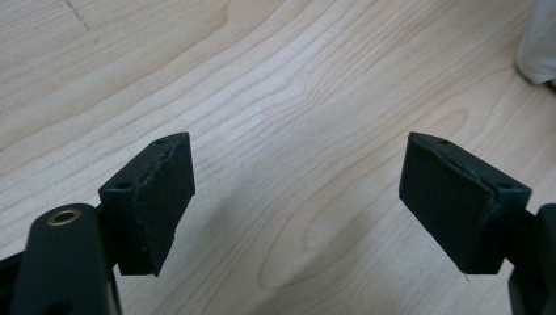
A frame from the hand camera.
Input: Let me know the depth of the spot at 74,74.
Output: 13.9 cm
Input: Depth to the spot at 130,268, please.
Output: 7.1 cm
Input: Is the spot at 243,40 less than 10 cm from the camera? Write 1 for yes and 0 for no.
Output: 0
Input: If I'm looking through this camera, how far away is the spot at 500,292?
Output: 10.5 cm
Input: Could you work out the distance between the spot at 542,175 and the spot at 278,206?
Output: 12.2 cm
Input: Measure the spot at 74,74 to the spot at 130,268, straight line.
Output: 11.6 cm
